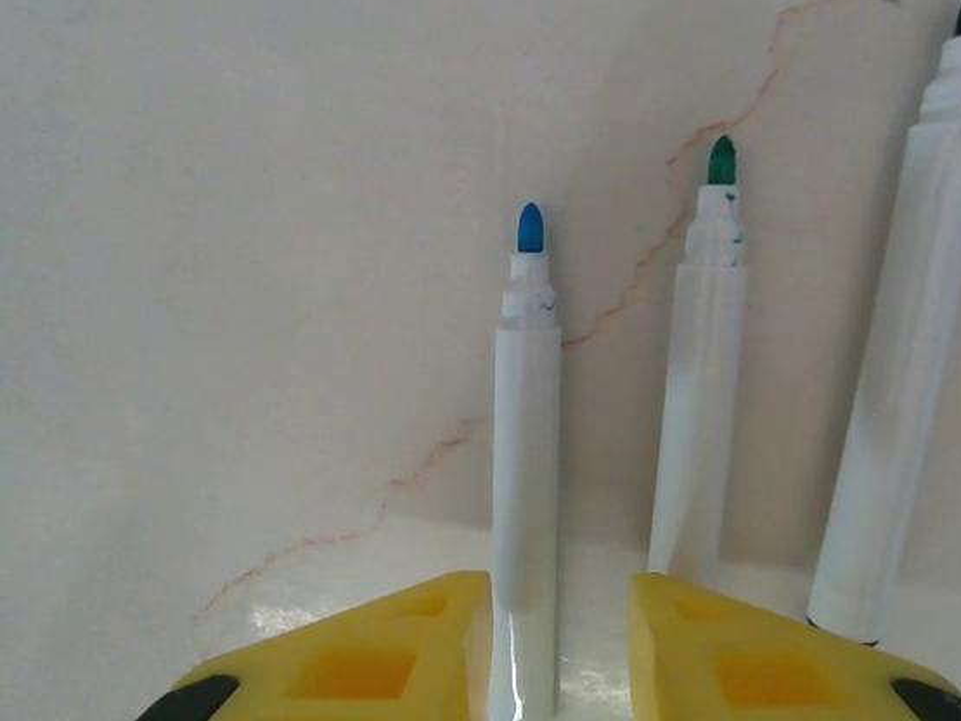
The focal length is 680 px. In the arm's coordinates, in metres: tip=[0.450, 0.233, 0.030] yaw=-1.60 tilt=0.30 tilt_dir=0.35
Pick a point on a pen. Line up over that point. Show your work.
Pen: pixel (937, 212)
Spot straight below the gripper: (566, 576)
Error right in the image ≈ 0.045 m
Error up in the image ≈ 0.053 m
Image right, in the arm's axes = (cos(yaw), sin(yaw)) = (cos(-1.60), sin(-1.60)) = (-0.029, -1.000)
Image up, in the arm's axes = (-sin(yaw), cos(yaw)) = (1.000, -0.029)
Move = error right × image right + error up × image up = 0.045 × (-0.029, -1.000) + 0.053 × (1.000, -0.029) = (0.052, -0.047) m
Goal = tip + move = (0.450, 0.233) + (0.052, -0.047) = (0.502, 0.186) m
Distance to move = √(0.052² + (-0.047)²) = 0.070 m
Lined up before the move (within 0.02 m)? 0.070 ≥ 0.02, so no
